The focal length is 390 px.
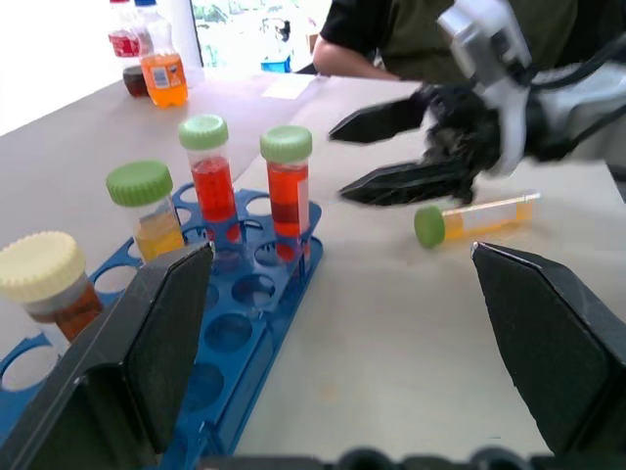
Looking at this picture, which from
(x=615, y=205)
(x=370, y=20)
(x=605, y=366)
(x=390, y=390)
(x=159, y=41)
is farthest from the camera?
(x=370, y=20)

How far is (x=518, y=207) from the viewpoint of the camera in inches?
13.27

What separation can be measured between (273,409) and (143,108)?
56.5cm

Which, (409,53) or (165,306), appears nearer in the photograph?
(165,306)

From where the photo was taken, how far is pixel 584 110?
0.783 feet

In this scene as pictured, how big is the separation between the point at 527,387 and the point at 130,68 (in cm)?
72.3

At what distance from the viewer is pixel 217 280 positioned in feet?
0.839

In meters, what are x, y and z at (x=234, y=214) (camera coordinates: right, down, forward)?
(-0.059, -0.016, 0.302)

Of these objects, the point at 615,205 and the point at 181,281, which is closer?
the point at 181,281

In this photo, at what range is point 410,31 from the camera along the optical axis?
0.809 meters

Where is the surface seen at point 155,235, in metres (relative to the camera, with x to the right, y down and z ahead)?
(-0.092, 0.000, 0.230)

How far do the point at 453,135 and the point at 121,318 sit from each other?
0.828 feet

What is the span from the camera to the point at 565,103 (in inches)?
9.54

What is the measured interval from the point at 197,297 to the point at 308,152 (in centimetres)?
17.2

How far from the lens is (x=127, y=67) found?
0.636m

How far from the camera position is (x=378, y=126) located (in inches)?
12.37

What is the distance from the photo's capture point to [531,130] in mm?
251

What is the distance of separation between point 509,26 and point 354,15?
0.702 m

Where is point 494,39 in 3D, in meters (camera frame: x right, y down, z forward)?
(0.104, -0.112, 0.217)

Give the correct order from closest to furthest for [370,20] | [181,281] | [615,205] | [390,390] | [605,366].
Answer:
[605,366] → [181,281] → [390,390] → [615,205] → [370,20]

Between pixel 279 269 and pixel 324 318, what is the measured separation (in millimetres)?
54

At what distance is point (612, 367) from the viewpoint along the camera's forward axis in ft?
0.192

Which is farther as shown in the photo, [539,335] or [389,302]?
[389,302]
